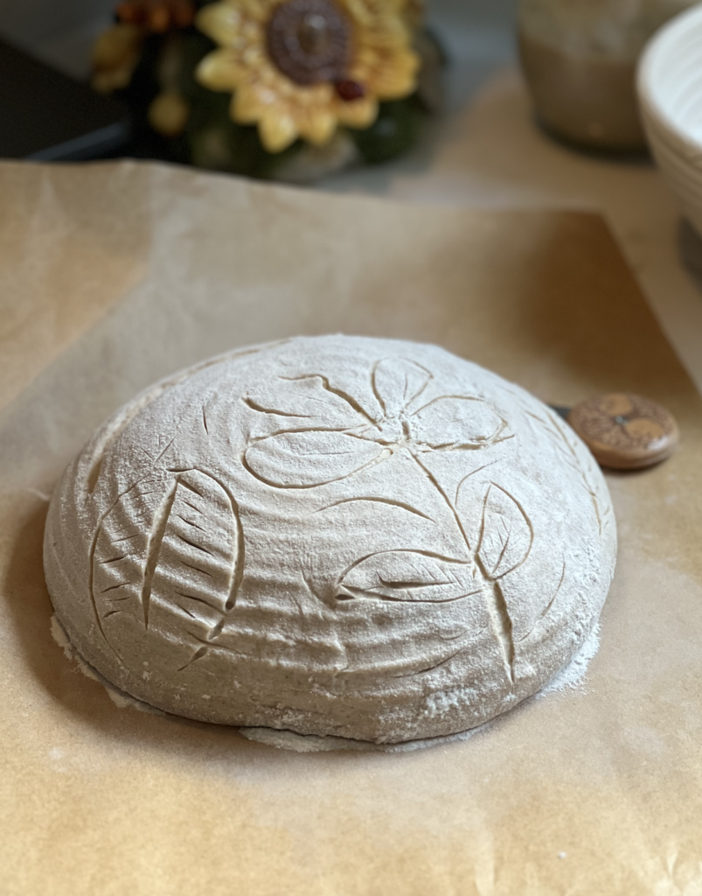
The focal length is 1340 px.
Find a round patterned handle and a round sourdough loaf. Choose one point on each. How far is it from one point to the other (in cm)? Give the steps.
Round patterned handle: pixel (625, 430), depth ≈ 59.1 cm
Round sourdough loaf: pixel (331, 542), depth ≈ 47.2 cm
Gap in the image plane ≈ 13.5 cm
Depth gap = 59.1 - 47.2 = 11.9 cm
Distance = √(gap in the image plane² + depth gap²) = √(13.5² + 11.9²) = 18.0 cm
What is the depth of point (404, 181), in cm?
79.1
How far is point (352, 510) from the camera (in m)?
0.478
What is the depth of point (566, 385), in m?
0.640
